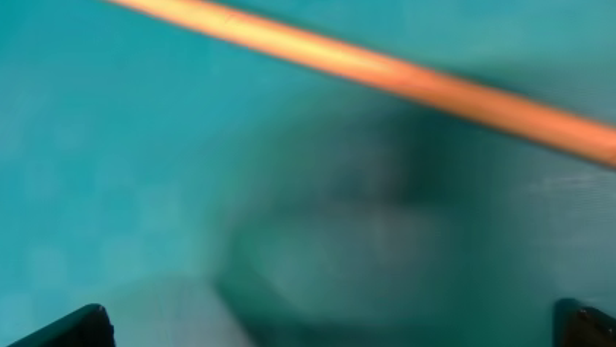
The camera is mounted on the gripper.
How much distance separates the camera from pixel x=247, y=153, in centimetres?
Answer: 12.0
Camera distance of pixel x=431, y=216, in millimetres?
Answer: 106
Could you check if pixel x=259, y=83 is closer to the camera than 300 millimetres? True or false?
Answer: true
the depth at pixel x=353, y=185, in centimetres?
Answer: 11.2
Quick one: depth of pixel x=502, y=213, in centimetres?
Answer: 10.1
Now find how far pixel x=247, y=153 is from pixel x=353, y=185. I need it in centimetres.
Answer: 2.9
